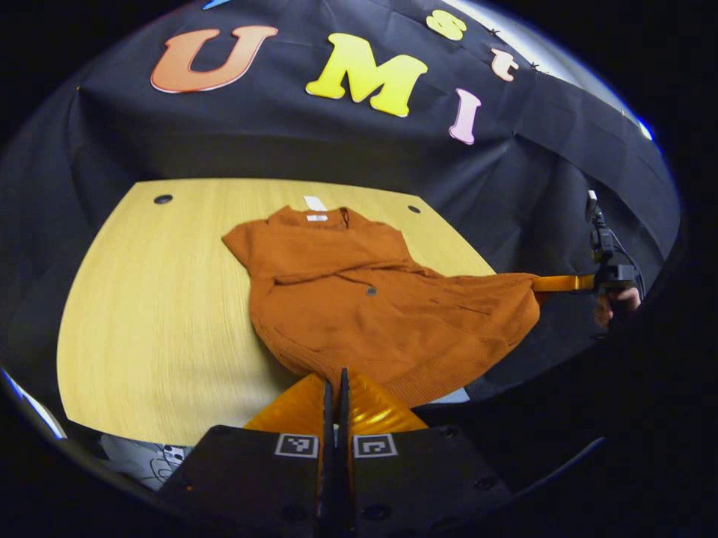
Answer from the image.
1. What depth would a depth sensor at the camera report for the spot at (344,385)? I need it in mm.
119 mm
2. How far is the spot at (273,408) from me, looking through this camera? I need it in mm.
89 mm
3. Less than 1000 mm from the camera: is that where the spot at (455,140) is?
yep
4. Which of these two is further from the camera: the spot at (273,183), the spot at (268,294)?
the spot at (273,183)
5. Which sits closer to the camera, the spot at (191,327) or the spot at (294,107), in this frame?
the spot at (191,327)
